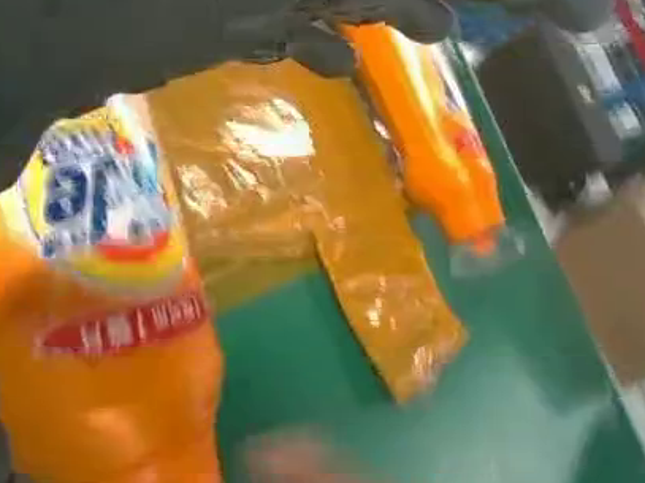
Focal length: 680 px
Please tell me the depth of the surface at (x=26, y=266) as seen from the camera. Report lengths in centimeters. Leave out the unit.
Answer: 22.2
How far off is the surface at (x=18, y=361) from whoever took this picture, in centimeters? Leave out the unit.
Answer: 21.9
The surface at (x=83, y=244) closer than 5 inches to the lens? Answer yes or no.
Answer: no
